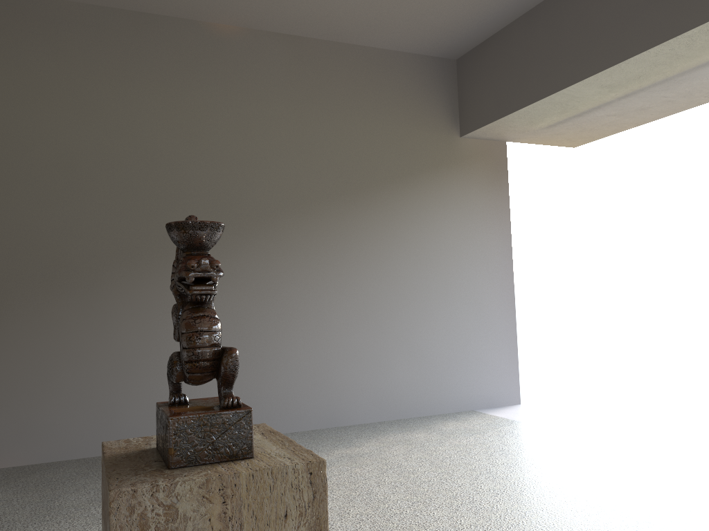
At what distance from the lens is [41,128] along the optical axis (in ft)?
13.0

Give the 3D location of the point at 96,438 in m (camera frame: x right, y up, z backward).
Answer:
(-1.66, -1.15, -3.94)

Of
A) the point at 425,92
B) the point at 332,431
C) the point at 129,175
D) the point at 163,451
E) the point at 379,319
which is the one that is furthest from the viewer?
the point at 425,92

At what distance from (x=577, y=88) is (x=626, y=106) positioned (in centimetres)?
68

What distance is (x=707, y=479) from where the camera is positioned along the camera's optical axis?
3.00 metres

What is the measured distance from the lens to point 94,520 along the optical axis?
2.73m

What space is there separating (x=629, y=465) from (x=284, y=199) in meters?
2.84

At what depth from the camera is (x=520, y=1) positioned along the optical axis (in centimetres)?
431

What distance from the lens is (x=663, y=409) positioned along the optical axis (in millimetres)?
4840

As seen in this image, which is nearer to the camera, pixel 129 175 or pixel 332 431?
pixel 129 175

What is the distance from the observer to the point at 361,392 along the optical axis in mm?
4710

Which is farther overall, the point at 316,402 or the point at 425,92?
the point at 425,92

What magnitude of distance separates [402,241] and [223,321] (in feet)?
5.14

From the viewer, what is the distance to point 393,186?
4971mm

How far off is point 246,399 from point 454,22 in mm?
3172

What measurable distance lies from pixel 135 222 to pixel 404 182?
6.94 feet

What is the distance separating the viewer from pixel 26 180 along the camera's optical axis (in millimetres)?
3899

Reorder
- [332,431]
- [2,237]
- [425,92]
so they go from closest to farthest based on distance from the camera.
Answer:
[2,237] → [332,431] → [425,92]

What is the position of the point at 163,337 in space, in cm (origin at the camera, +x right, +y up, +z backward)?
(-129, -53, -416)

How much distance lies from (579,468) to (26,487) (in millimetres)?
2954

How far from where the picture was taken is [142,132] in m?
4.21

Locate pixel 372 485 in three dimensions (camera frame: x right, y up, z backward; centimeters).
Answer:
(9, -114, -311)

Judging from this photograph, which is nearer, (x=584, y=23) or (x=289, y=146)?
(x=584, y=23)
